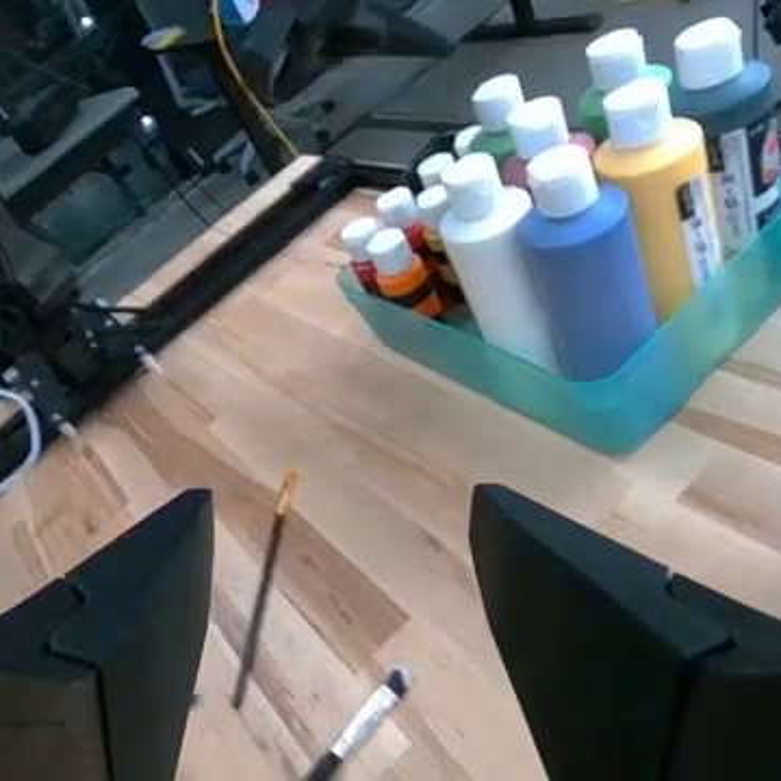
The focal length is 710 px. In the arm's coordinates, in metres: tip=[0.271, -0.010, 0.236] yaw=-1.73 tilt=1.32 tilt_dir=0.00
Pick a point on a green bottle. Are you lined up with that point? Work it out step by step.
Green bottle: at (617, 63)
Where the gripper would land if lowered straight down: below the picture
Gap right in the picture ≈ 0.135 m
Gap up in the picture ≈ 0.330 m
Picture right, in the arm's axes = (cos(yaw), sin(yaw)) = (cos(-1.73), sin(-1.73)) = (-0.159, -0.987)
Picture up, in the arm's axes = (-sin(yaw), cos(yaw)) = (0.987, -0.159)
Move = gap right × picture right + gap up × picture up = 0.135 × (-0.159, -0.987) + 0.330 × (0.987, -0.159) = (0.304, -0.186) m
New position = tip + move = (0.271, -0.010) + (0.304, -0.186) = (0.575, -0.196) m
Distance to move = √(0.304² + (-0.186)²) = 0.356 m
Lined up (within 0.02 m)? 0.356 ≥ 0.02, so no
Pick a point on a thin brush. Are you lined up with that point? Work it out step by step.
Thin brush: at (289, 478)
Where the gripper would land if lowered straight down: below the picture
Gap right in the picture ≈ -0.155 m
Gap up in the picture ≈ 0.288 m
Picture right, in the arm's axes = (cos(yaw), sin(yaw)) = (cos(-1.73), sin(-1.73)) = (-0.159, -0.987)
Picture up, in the arm's axes = (-sin(yaw), cos(yaw)) = (0.987, -0.159)
Move = gap right × picture right + gap up × picture up = -0.155 × (-0.159, -0.987) + 0.288 × (0.987, -0.159) = (0.309, 0.107) m
New position = tip + move = (0.271, -0.010) + (0.309, 0.107) = (0.580, 0.097) m
Distance to move = √(0.309² + 0.107²) = 0.327 m
Lined up (within 0.02 m)? 0.327 ≥ 0.02, so no
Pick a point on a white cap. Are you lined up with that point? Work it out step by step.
White cap: at (710, 57)
Where the gripper would land if lowered straight down: below the picture
Gap right in the picture ≈ 0.164 m
Gap up in the picture ≈ 0.287 m
Picture right, in the arm's axes = (cos(yaw), sin(yaw)) = (cos(-1.73), sin(-1.73)) = (-0.159, -0.987)
Picture up, in the arm's axes = (-sin(yaw), cos(yaw)) = (0.987, -0.159)
Move = gap right × picture right + gap up × picture up = 0.164 × (-0.159, -0.987) + 0.287 × (0.987, -0.159) = (0.257, -0.208) m
New position = tip + move = (0.271, -0.010) + (0.257, -0.208) = (0.528, -0.218) m
Distance to move = √(0.257² + (-0.208)²) = 0.331 m
Lined up (within 0.02 m)? 0.331 ≥ 0.02, so no
